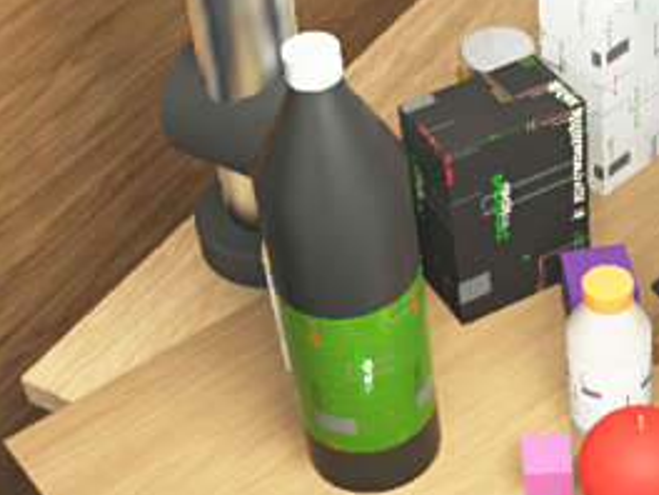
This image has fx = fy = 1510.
is the bottle at (348, 276) behind the box at (497, 183) depth-wise
Answer yes or no.
No.

Depth of the point at (625, 168) from the viewer? No need to be exact. Tell me briefly.
Looks like 115 centimeters.

Determine the distance from the point at (203, 118) to the box at (497, 183). No need to be exact. Tell me briefly.
Around 21 centimeters.

How far is the point at (415, 303) away from the bottle at (348, 276)? No need to be exact. Tell me briefly.
Around 6 centimeters.

How do the point at (363, 416) and the point at (560, 26) compare, which is closer to the camera? Tell me briefly.
The point at (363, 416) is in front.

How far does the point at (415, 303) lie from the point of view of this shot? No need to be exact. Tell me briefly.
It's roughly 89 centimeters from the lens.

